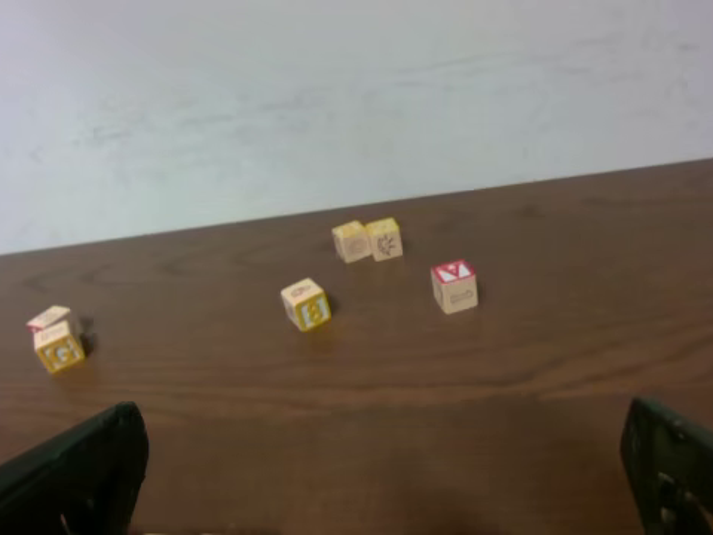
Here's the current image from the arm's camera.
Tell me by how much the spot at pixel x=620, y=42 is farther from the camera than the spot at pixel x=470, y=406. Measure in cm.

17.0

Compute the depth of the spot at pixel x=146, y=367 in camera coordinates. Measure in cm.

41.7

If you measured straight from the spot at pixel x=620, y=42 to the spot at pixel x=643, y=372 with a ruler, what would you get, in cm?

35.8

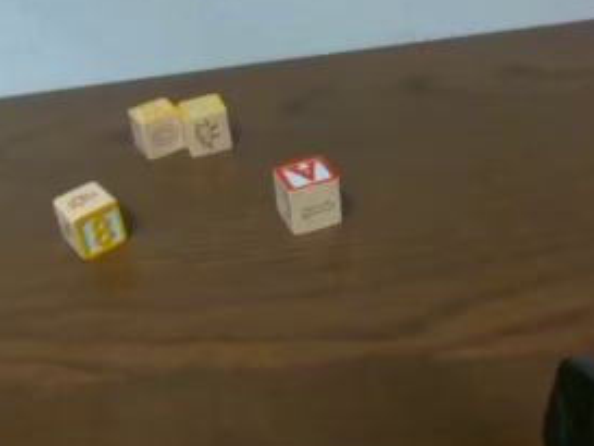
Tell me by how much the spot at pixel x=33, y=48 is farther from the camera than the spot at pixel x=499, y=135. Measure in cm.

10.1

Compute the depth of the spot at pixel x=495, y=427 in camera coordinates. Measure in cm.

29.7

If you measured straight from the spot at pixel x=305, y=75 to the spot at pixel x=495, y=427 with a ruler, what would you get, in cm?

34.7

